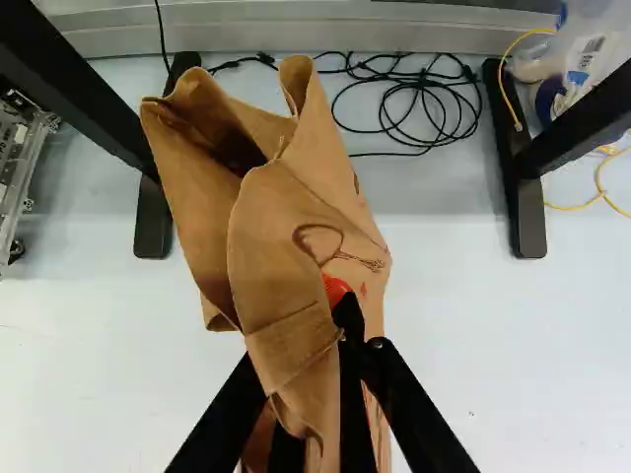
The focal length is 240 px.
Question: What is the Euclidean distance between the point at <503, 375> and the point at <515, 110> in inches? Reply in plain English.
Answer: The vector from the point at <503, 375> to the point at <515, 110> has a length of 26.3 inches.

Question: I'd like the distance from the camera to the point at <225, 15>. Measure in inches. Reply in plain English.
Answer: The z-distance from the camera to the point at <225, 15> is 23.9 inches.

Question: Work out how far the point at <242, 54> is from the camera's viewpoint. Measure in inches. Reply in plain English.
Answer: The point at <242, 54> lies at roughly 27.5 inches from the camera.

